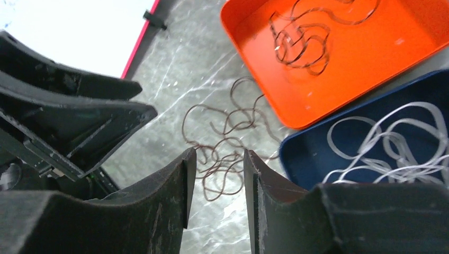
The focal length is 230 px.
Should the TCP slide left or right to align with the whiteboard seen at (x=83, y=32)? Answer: Left.
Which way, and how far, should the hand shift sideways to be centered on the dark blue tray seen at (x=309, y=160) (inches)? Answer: Right by 4.2 inches.
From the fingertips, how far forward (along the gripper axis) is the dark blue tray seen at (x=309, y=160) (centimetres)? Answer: 7.2 centimetres.
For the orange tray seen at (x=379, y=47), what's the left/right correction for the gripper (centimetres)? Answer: Right by 18.3 centimetres.
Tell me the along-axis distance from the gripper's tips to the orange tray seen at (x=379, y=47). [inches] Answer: 6.4 inches.
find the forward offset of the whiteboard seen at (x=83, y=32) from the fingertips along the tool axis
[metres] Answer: 0.267 metres.
